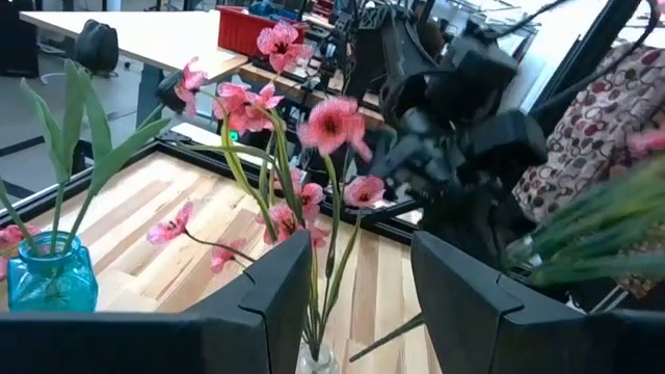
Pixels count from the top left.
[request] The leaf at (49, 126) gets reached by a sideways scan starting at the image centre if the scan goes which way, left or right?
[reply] Left.
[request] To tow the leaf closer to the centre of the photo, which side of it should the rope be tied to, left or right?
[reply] Right.
